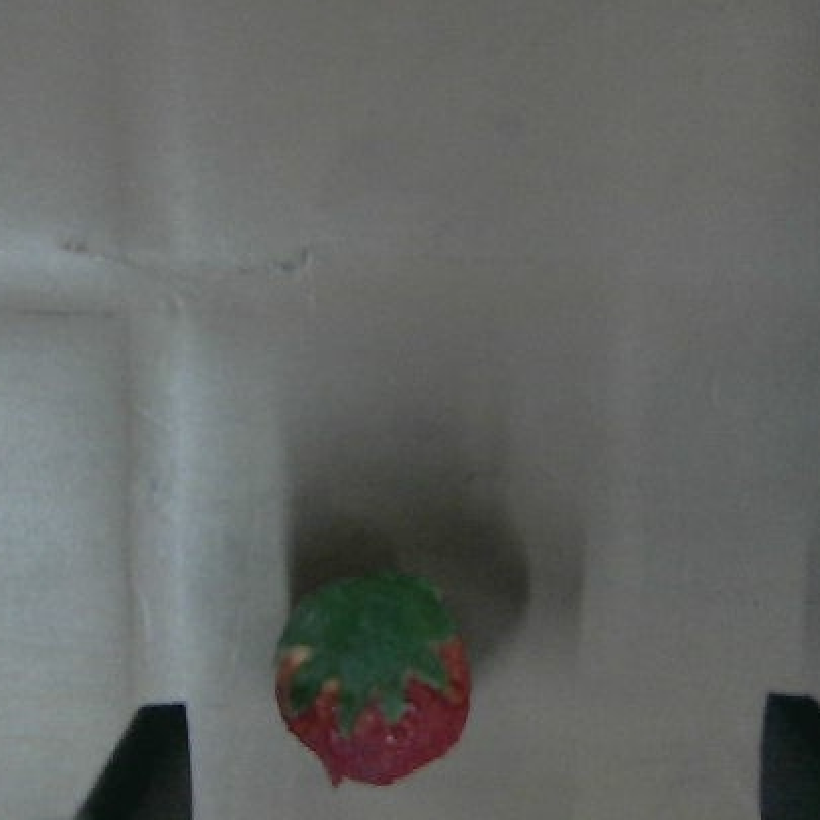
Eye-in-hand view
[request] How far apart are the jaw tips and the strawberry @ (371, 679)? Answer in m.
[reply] 0.027 m
